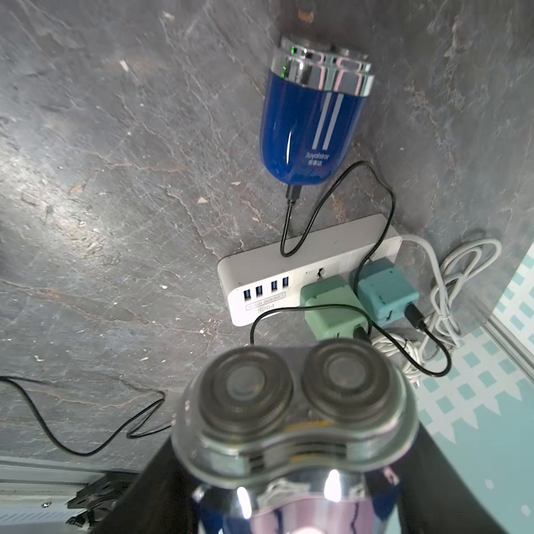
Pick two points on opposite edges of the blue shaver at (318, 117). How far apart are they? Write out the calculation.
Actual span: about 5.1 cm
Opposite edges: (264, 104), (356, 126)
Apparent span = sqrt((356 - 264)^2 + (126 - 104)^2) = 95 px
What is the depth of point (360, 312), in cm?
23.1
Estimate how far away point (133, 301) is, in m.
0.22
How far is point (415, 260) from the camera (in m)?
0.37
